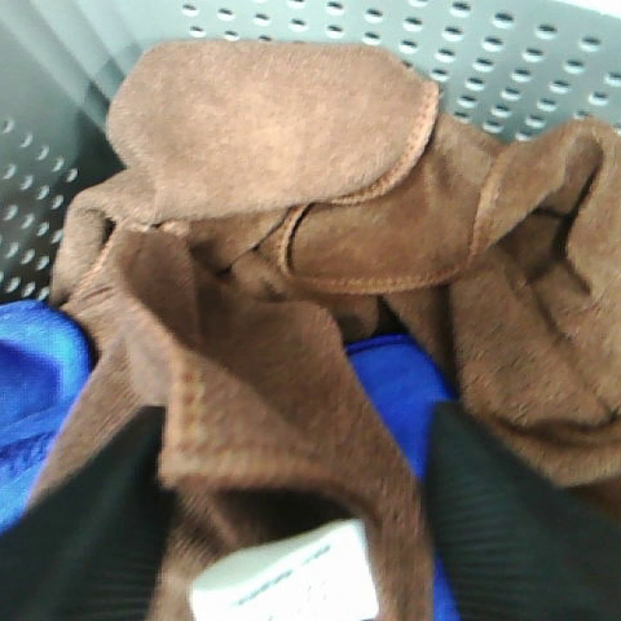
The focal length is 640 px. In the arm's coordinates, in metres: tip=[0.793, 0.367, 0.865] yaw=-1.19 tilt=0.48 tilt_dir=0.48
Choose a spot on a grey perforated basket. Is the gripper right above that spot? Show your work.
Grey perforated basket: pixel (1, 87)
Where the gripper would land: (296, 449)
Gap right in the image ≈ -0.079 m
Gap up in the image ≈ 0.087 m
Image right, in the arm's axes = (cos(yaw), sin(yaw)) = (cos(-1.19), sin(-1.19)) = (0.372, -0.928)
Image up, in the arm's axes = (-sin(yaw), cos(yaw)) = (0.928, 0.372)
Move = gap right * image right + gap up * image up = -0.079 * (0.372, -0.928) + 0.087 * (0.928, 0.372) = (0.051, 0.106) m
Goal = tip + move = (0.793, 0.367) + (0.051, 0.106) = (0.844, 0.473) m
Length of the move = sqrt(0.051^2 + 0.106^2) = 0.118 m
Lined up (within 0.02 m)? 0.118 >= 0.02, so no
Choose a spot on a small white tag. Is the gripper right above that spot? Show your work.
Small white tag: pixel (305, 576)
Where the gripper would land: (296, 449)
Gap right in the image ≈ 0.002 m
Gap up in the image ≈ -0.024 m
Image right, in the arm's axes = (cos(yaw), sin(yaw)) = (cos(-1.19), sin(-1.19)) = (0.372, -0.928)
Image up, in the arm's axes = (-sin(yaw), cos(yaw)) = (0.928, 0.372)
Move = gap right * image right + gap up * image up = 0.002 * (0.372, -0.928) + (-0.024) * (0.928, 0.372) = (-0.022, -0.011) m
Goal = tip + move = (0.793, 0.367) + (-0.022, -0.011) = (0.771, 0.356) m
Length of the move = sqrt((-0.022)^2 + (-0.011)^2) = 0.025 m
Lined up (within 0.02 m)? 0.025 >= 0.02, so no
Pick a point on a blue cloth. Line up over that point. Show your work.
Blue cloth: pixel (16, 365)
Where the gripper would land: (296, 449)
Gap right in the image ≈ -0.086 m
Gap up in the image ≈ 0.014 m
Image right, in the arm's axes = (cos(yaw), sin(yaw)) = (cos(-1.19), sin(-1.19)) = (0.372, -0.928)
Image up, in the arm's axes = (-sin(yaw), cos(yaw)) = (0.928, 0.372)
Move = gap right * image right + gap up * image up = -0.086 * (0.372, -0.928) + 0.014 * (0.928, 0.372) = (-0.019, 0.085) m
Goal = tip + move = (0.793, 0.367) + (-0.019, 0.085) = (0.774, 0.452) m
Length of the move = sqrt((-0.019)^2 + 0.085^2) = 0.087 m
Lined up before the move (within 0.02 m)? 0.087 >= 0.02, so no
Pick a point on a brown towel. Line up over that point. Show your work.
Brown towel: pixel (527, 259)
Where the gripper would land: (296, 449)
Gap right in the image ≈ 0.069 m
Gap up in the image ≈ 0.049 m
Image right, in the arm's axes = (cos(yaw), sin(yaw)) = (cos(-1.19), sin(-1.19)) = (0.372, -0.928)
Image up, in the arm's axes = (-sin(yaw), cos(yaw)) = (0.928, 0.372)
Move = gap right * image right + gap up * image up = 0.069 * (0.372, -0.928) + 0.049 * (0.928, 0.372) = (0.071, -0.046) m
Goal = tip + move = (0.793, 0.367) + (0.071, -0.046) = (0.864, 0.321) m
Length of the move = sqrt(0.071^2 + (-0.046)^2) = 0.085 m
Lined up before the move (within 0.02 m)? 0.085 >= 0.02, so no
